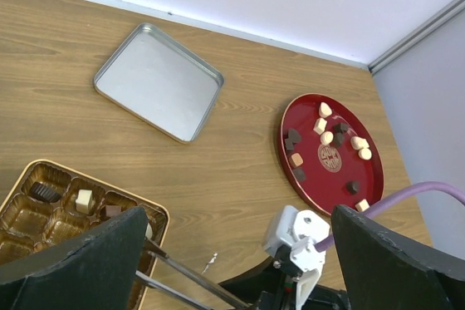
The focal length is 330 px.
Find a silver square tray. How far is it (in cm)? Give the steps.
Position in the image: (152, 76)
Opposite edges: (115, 52), (210, 110)
Size in pixels = sqrt((210 - 115)^2 + (110 - 52)^2) = 111 px
Physical size ≈ 19.0 cm
Depth = focal length * physical size / size in pixels = 330 * 19.0 / 111 = 56.5 cm
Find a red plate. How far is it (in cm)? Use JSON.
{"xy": [330, 167], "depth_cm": 71.3}
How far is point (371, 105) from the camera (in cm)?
90.6
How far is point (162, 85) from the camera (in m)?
0.574
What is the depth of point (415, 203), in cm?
84.4
